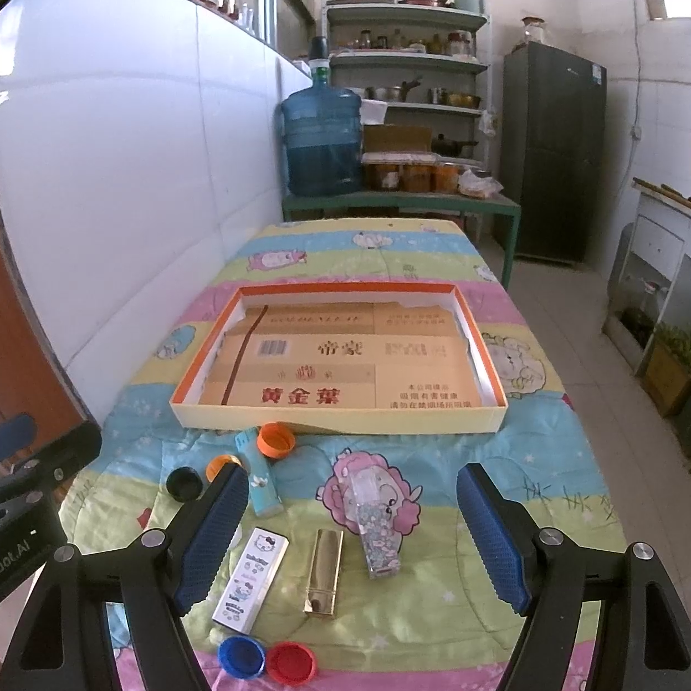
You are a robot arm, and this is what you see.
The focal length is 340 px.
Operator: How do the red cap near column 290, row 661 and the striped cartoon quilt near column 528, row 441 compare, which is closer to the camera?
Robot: red cap
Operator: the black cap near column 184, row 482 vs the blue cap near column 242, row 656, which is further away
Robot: black cap
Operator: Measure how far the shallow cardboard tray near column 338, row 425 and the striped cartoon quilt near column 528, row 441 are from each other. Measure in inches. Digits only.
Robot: 7
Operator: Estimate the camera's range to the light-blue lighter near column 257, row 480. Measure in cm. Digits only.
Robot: 25
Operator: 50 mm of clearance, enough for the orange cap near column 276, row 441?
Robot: yes
